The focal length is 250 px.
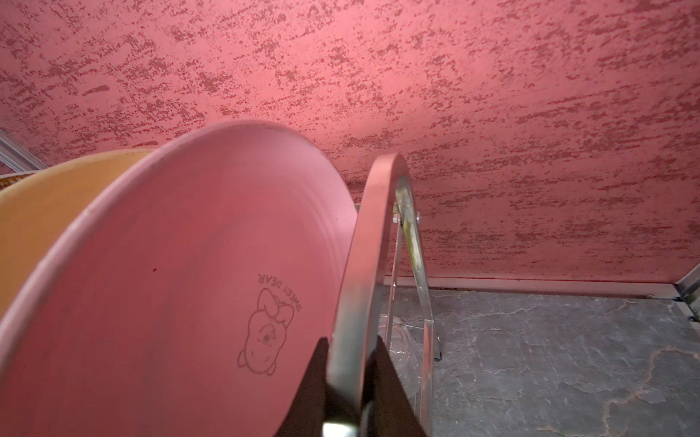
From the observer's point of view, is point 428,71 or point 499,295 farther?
point 499,295

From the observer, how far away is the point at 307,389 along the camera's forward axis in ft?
0.206

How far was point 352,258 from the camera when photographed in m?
0.089

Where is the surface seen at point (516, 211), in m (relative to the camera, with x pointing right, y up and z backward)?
(0.253, 0.001, -0.365)

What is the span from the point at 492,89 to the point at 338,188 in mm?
212

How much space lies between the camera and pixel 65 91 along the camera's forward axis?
0.380 m

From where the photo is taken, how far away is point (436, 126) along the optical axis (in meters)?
0.298

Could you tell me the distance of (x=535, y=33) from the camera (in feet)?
0.729

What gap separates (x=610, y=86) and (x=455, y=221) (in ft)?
0.731

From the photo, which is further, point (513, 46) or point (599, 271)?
point (599, 271)

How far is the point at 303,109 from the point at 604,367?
53.8cm

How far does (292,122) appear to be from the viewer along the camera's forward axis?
0.331 m

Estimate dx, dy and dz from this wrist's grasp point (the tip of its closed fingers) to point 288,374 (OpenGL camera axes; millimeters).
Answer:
(-31, -36, -46)

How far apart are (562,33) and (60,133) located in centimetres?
75.9

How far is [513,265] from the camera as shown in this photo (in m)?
0.451

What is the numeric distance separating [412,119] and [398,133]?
0.90 inches

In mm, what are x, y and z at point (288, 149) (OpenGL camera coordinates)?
(-30, 30, -127)

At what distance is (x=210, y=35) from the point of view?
0.275 meters

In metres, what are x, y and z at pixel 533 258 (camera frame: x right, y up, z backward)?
(0.327, -0.075, -0.429)

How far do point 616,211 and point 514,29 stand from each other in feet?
0.937

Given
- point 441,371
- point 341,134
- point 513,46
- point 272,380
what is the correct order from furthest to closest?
point 441,371
point 341,134
point 513,46
point 272,380

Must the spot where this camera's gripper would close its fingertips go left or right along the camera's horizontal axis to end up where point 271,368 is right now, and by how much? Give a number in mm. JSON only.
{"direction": "left", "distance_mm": 38}

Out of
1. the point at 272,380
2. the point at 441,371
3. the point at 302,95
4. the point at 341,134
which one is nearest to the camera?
the point at 272,380

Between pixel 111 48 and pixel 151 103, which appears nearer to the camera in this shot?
pixel 111 48

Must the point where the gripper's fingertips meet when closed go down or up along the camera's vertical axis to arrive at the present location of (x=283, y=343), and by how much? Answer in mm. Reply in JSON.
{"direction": "down", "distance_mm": 19}

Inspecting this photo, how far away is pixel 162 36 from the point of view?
287 millimetres

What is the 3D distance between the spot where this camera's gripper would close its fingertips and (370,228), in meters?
0.046
